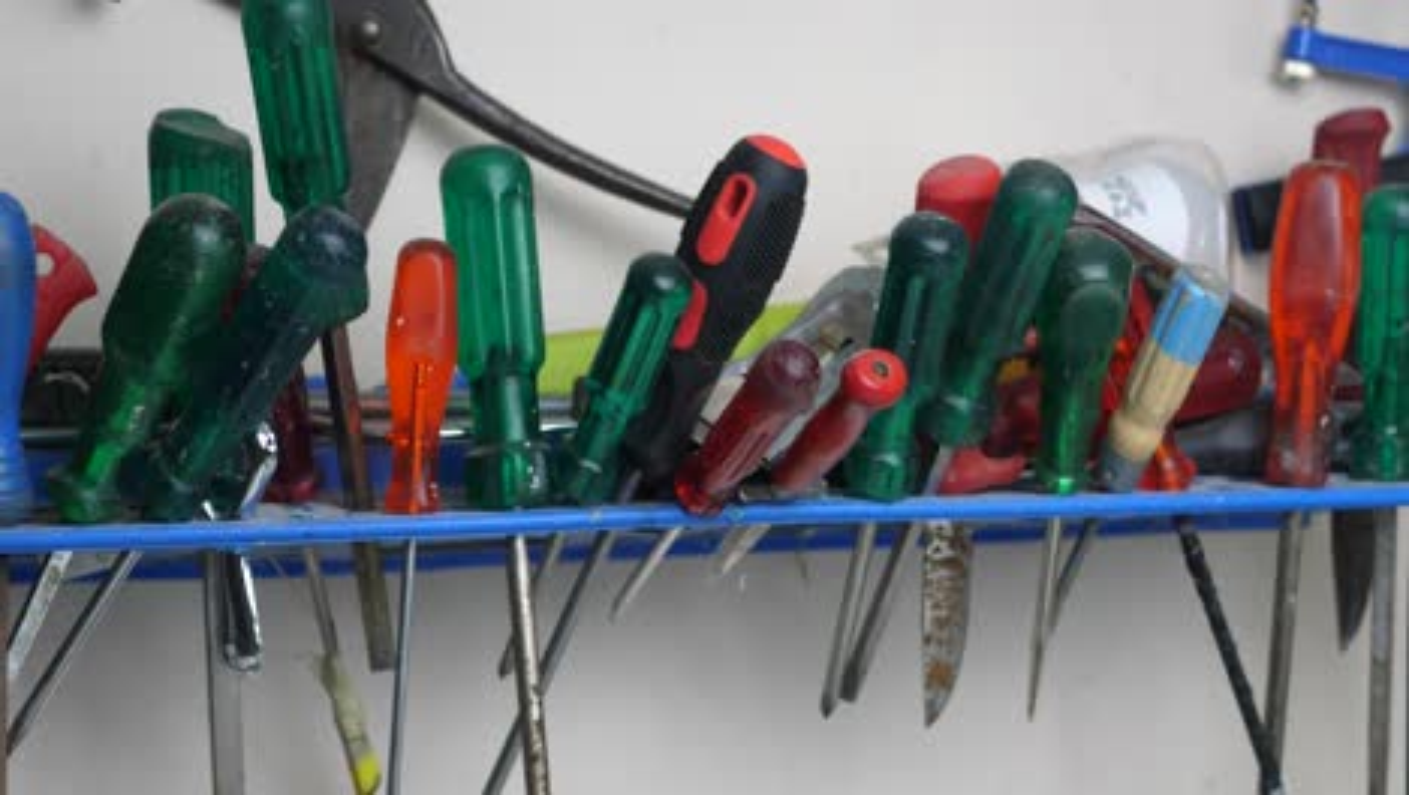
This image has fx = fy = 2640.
**Question:** From where this photo was taken, how far away is the screwdriver at column 1308, row 371 (m)? Leave out the unit.
**Answer:** 0.840

**Question:** Work out how far the green screwdriver handle at column 498, row 320 is from the camera's viewpoint. I need it in m. Leave out the unit.
**Answer:** 0.753

**Question:** How much distance separates the camera from the red screwdriver handle at column 721, row 290 (m)? Leave out the unit.
**Answer:** 0.748

**Question:** Give me the depth of point column 1287, row 408. I need it in m. Leave out the unit.
**Answer:** 0.848

**Question:** Is point column 185, row 257 nearer to the point the photo was taken from than point column 1037, row 79? Return a boolean.
**Answer:** true

**Question:** Please estimate how far the green screwdriver handle at column 498, row 320 lies from the red screwdriver handle at column 721, row 290. I need it in m. Leave out the unit.
**Answer:** 0.064

